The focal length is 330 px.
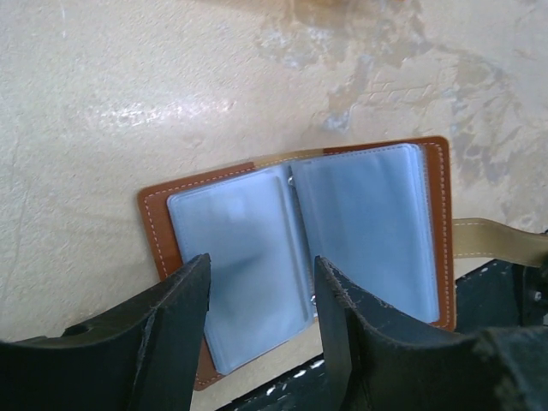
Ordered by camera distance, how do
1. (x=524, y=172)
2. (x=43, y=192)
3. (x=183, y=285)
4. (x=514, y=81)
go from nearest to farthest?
(x=183, y=285) → (x=43, y=192) → (x=514, y=81) → (x=524, y=172)

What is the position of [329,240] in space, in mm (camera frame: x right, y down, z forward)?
(26, 16, 172)

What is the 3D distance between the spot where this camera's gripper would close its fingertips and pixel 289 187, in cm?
4.5

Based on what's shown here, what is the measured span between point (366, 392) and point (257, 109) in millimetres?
137

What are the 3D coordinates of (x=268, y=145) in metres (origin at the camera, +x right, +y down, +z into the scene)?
(-0.006, -0.032, 0.173)

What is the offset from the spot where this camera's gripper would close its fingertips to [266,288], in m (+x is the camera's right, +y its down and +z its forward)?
(0.002, 0.016, 0.021)

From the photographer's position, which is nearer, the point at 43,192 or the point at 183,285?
the point at 183,285

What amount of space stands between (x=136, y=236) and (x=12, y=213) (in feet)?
0.148

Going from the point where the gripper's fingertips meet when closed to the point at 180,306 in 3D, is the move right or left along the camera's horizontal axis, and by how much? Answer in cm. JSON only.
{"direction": "left", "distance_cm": 2.2}

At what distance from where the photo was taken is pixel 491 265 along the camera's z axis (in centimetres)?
29.5

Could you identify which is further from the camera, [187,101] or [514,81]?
[514,81]

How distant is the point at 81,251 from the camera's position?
13.7cm

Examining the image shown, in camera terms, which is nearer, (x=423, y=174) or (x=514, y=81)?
(x=423, y=174)

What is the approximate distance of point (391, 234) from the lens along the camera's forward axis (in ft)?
0.514

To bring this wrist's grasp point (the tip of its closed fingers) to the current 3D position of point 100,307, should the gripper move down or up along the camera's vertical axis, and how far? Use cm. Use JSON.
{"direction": "down", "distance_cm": 1.9}

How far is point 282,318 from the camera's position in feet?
0.575

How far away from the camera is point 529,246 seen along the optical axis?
141 mm

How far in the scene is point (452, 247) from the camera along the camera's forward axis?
0.506ft

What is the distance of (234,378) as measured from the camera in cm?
18.1

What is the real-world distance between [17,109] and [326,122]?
14.1 centimetres

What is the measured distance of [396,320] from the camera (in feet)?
0.260

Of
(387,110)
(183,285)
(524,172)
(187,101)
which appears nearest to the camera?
(183,285)

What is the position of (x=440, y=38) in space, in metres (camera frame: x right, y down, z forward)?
(0.111, -0.117, 0.227)

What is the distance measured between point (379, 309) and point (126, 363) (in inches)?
2.39

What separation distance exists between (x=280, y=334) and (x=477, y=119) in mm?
223

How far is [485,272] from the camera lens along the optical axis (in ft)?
0.951

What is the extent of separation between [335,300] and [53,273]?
11.4 cm
